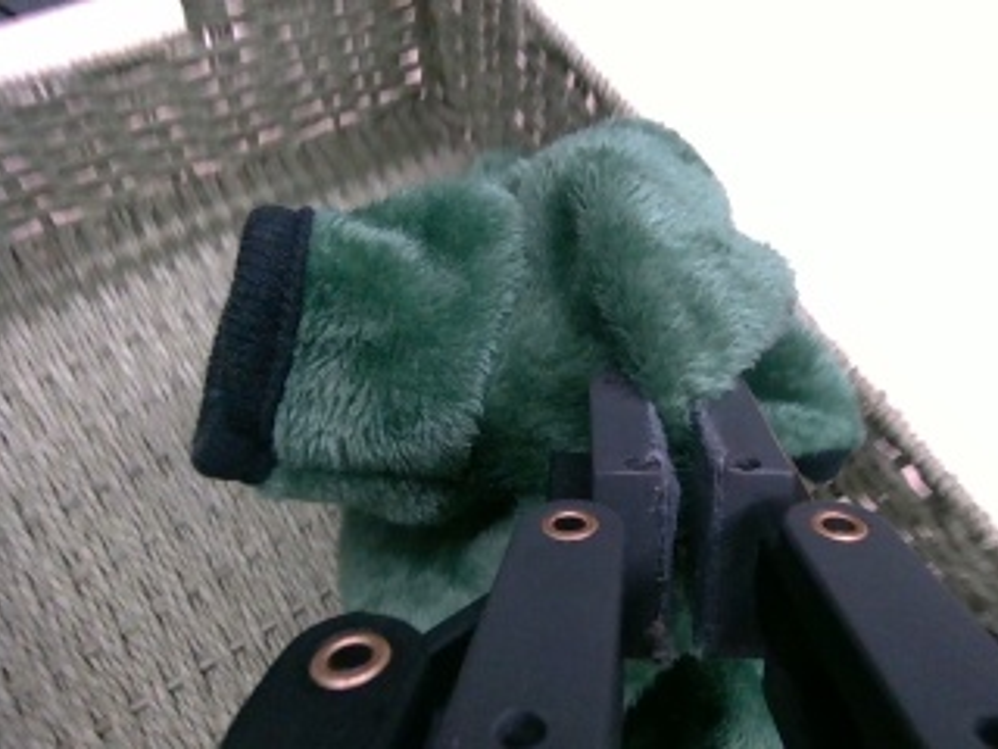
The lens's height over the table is 26.6 cm.
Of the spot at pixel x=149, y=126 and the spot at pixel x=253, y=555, the spot at pixel x=149, y=126 is higher.
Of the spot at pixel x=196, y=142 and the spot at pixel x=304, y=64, the spot at pixel x=196, y=142 is lower.
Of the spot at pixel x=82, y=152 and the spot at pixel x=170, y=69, the spot at pixel x=82, y=152 is lower.
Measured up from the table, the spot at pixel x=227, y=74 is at 5.0 cm.
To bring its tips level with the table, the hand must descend 16.2 cm.
